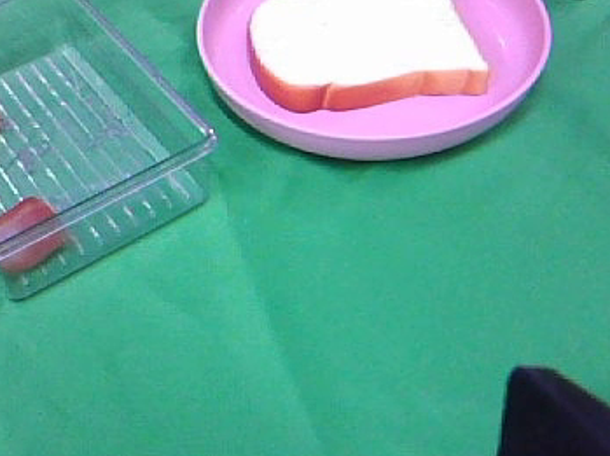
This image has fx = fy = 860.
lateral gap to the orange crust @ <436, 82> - right 5.0 in
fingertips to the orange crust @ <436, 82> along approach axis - 15.7 in
